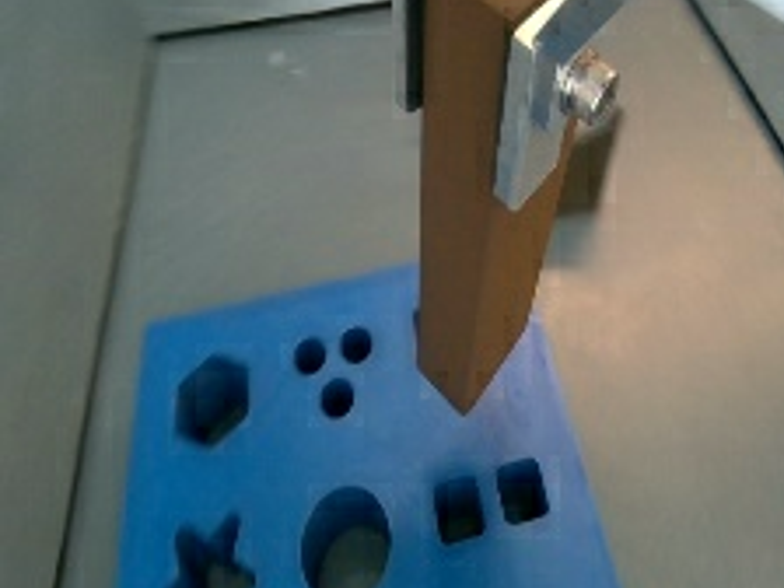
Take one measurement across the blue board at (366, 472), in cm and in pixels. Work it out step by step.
True size ≈ 23.0 cm
Edge pixels: (131, 472), (582, 472)
Size in pixels = 582 − 131 = 451 px
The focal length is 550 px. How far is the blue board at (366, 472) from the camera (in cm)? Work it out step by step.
Depth = focal length × true size ÷ size in pixels = 550 × 23.0 ÷ 451 = 28.0 cm
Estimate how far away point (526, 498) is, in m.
0.299
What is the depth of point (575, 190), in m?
0.408
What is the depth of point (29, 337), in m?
0.324
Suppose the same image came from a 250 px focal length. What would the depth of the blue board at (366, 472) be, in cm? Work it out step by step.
Depth = focal length × true size ÷ size in pixels = 250 × 23.0 ÷ 451 = 12.7 cm
